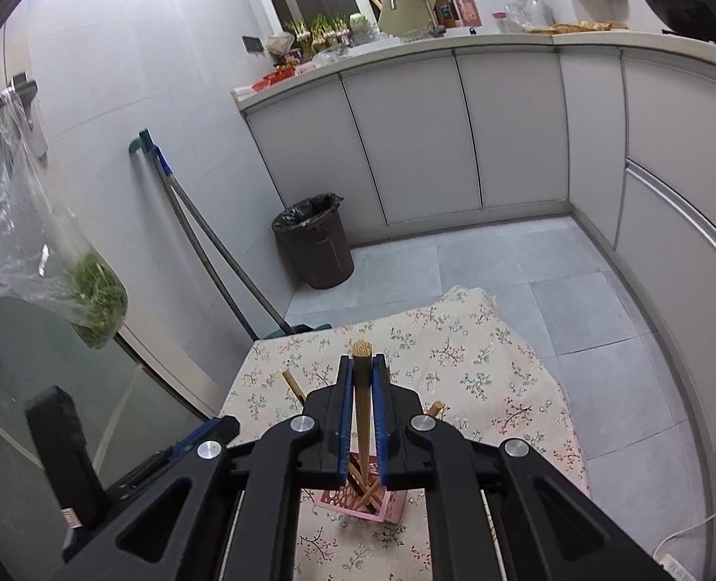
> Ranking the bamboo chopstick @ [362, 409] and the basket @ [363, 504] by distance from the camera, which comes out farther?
The basket
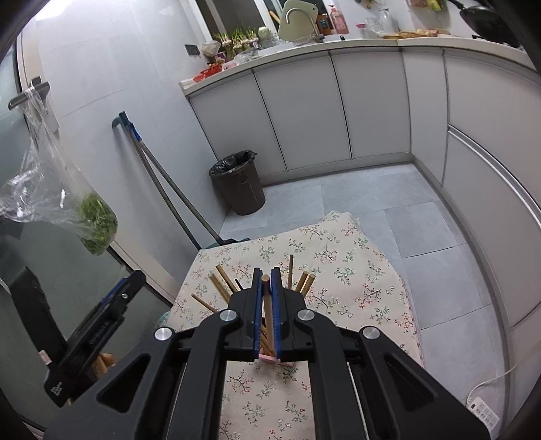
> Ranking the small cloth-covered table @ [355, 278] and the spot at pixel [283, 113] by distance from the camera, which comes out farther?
The spot at pixel [283, 113]
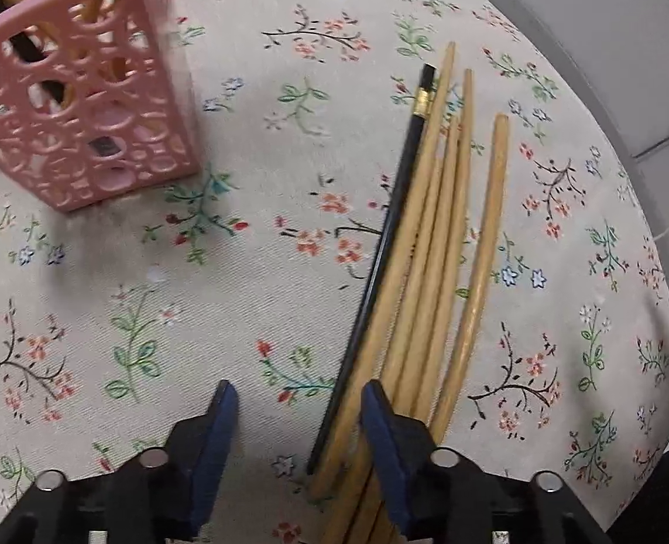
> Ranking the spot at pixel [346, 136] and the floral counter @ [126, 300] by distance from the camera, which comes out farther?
The spot at pixel [346, 136]
